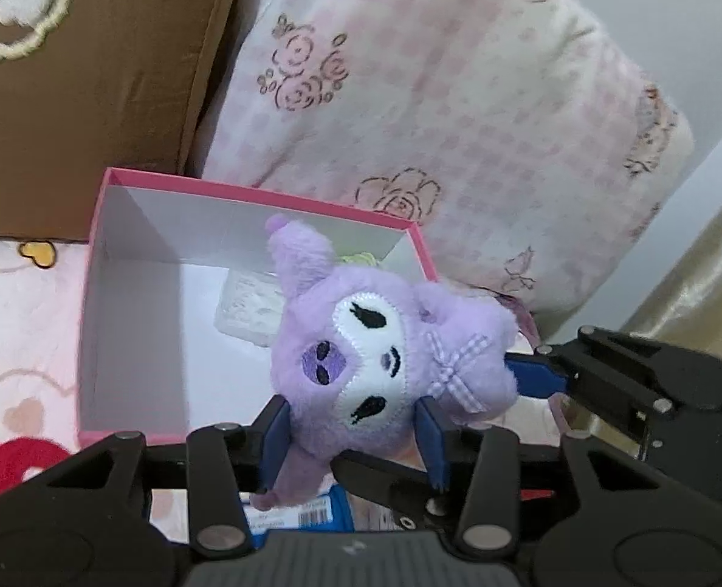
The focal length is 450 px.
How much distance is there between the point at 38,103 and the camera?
0.25 metres

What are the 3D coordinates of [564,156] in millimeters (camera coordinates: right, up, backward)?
(231, 156, -461)

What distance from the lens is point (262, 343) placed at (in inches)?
15.89

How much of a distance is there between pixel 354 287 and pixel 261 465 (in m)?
0.08

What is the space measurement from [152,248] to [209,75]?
0.548ft

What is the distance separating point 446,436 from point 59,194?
0.36 metres

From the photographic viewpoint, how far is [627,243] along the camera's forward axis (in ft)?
2.01

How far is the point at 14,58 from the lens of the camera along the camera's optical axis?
0.22 metres

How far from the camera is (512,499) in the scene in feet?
0.23

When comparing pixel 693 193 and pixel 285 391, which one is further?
pixel 693 193

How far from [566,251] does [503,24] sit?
33.6 centimetres

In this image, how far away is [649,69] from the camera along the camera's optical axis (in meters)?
0.57

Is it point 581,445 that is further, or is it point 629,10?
point 629,10

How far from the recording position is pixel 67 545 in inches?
1.97

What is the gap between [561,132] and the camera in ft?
1.44

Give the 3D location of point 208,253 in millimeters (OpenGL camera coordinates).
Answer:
(-143, 38, -410)

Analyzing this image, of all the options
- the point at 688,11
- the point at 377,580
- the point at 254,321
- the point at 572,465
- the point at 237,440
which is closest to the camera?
the point at 377,580

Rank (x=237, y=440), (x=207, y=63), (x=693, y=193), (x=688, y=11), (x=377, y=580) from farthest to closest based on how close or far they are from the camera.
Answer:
(x=693, y=193)
(x=688, y=11)
(x=207, y=63)
(x=237, y=440)
(x=377, y=580)

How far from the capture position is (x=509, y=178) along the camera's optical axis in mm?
475

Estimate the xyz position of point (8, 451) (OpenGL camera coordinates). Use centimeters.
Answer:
(-26.3, -11.7, -24.7)

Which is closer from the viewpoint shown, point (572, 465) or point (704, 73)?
point (572, 465)

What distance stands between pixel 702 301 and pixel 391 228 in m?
0.57

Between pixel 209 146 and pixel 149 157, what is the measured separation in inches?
2.83
